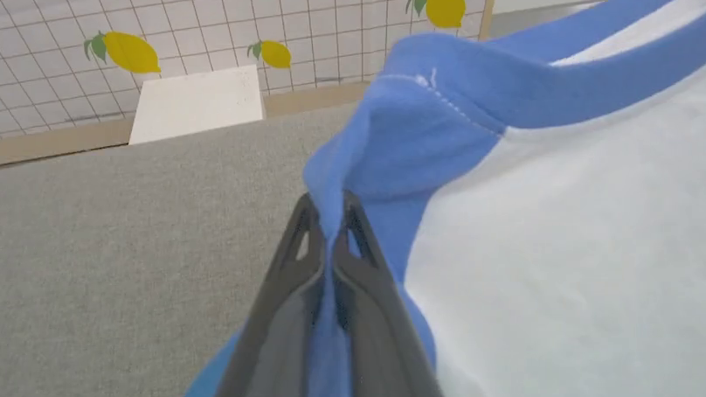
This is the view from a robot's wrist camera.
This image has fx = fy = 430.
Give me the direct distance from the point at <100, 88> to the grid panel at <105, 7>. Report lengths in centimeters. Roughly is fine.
16
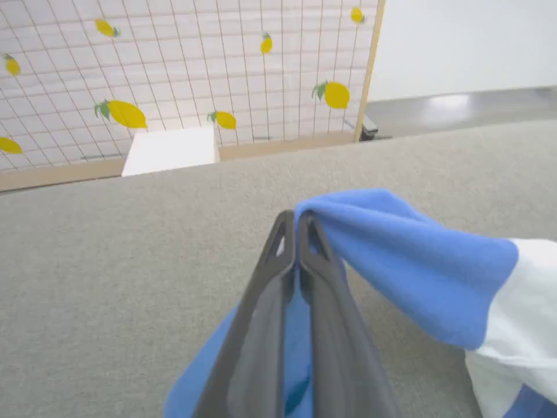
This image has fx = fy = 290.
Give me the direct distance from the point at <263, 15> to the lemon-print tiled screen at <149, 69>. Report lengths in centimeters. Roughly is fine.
31
